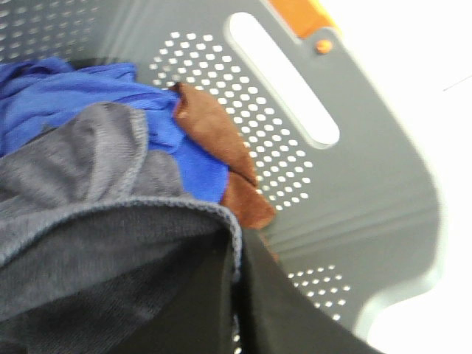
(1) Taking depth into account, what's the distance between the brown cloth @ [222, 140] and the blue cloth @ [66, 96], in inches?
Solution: About 4.5 inches.
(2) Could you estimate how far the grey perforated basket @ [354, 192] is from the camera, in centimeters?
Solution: About 26.3 centimeters.
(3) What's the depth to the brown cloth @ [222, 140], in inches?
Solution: About 11.2 inches.
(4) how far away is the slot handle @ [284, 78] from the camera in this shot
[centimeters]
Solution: About 26.0 centimeters.
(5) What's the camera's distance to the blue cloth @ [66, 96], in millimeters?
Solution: About 253 millimeters.
